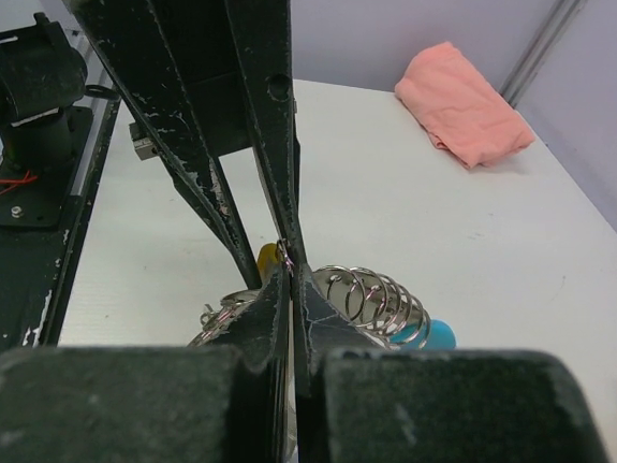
> For this image, determine the depth of the spot at <173, 92>.
130 mm.
> Checking: how far is the spot at <269, 20> from my camera right now?
126 mm.
> Quick one: depth of the spot at <593, 69>?
675 mm.
> What's the 3D distance the spot at <411, 9> to the spot at <390, 263>?
459 mm.
> From the viewpoint of this shot, is the spot at <279, 171> under 60 mm away? Yes or no?
No.
